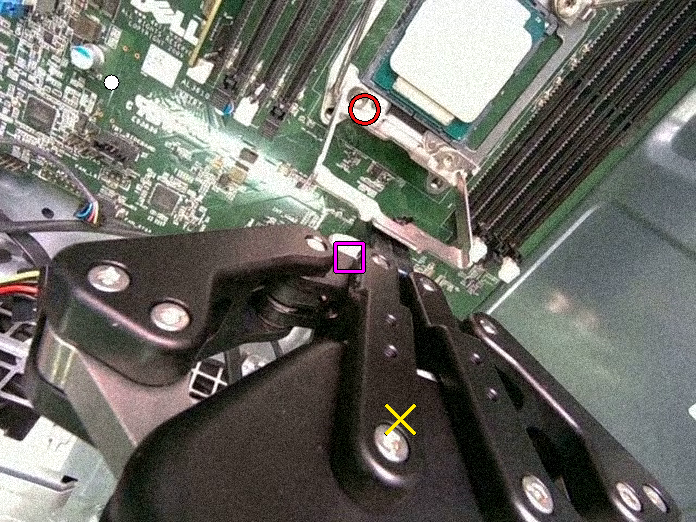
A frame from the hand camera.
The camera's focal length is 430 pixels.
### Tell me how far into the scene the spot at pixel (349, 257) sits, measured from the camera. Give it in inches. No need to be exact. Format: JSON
{"answer_in": 5}

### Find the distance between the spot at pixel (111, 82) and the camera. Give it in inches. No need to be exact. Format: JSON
{"answer_in": 7}

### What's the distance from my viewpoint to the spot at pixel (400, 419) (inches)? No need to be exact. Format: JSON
{"answer_in": 3}

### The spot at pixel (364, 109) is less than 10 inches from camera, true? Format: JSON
{"answer": true}

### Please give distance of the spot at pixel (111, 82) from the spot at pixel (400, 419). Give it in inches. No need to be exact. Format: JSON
{"answer_in": 7}

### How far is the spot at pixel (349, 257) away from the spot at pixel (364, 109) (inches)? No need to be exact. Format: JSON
{"answer_in": 3}

